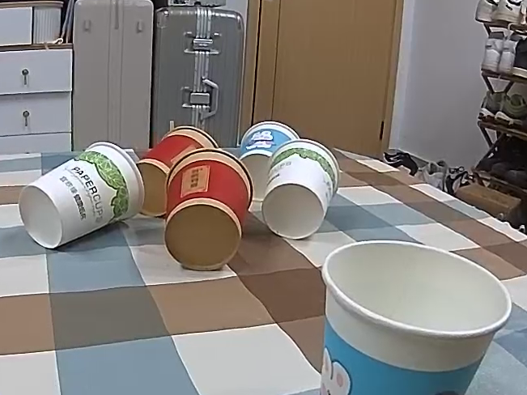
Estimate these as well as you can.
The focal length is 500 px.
Q1. Which way, left or right in the image, would the green-printed cup seen at x=79, y=204 be shoved if the blue rabbit cup seen at x=401, y=362 were pushed straight into it?
A1. Left.

Q2. To set a block down between the green-printed cup seen at x=79, y=204 and the blue rabbit cup seen at x=401, y=362 in the image, which side of the blue rabbit cup seen at x=401, y=362 should it go on, left or right?
A2. Left.

Q3. If this image were a map with north pointing down, which of the blue rabbit cup seen at x=401, y=362 or the green-printed cup seen at x=79, y=204 would lie further north?
A3. The blue rabbit cup.

Q4. Does a band rising from the image's bottom edge touch the blue rabbit cup seen at x=401, y=362 before it touches the green-printed cup seen at x=79, y=204?
A4. Yes.

